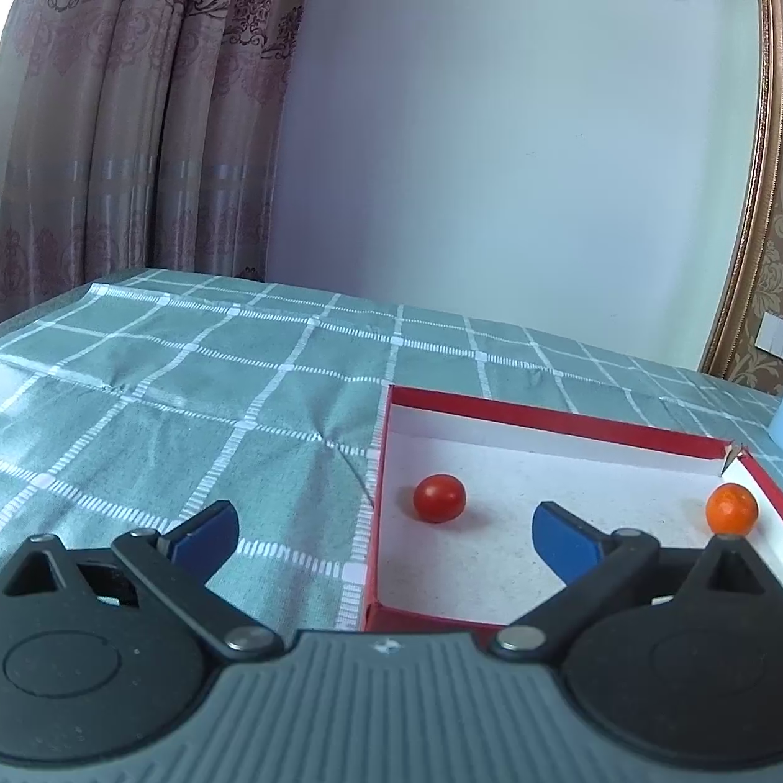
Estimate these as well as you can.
**I need the width of the red cherry tomato at (x=438, y=497).**
29 mm

**For the shallow red box at (x=473, y=573) and the orange fruit at (x=732, y=508), which is farther from the camera?**
The orange fruit

**Depth to the red cherry tomato at (x=438, y=497), please.**
242 mm

**How far is the red cherry tomato at (x=438, y=497) from the shallow red box at (x=473, y=573)?**
45 mm

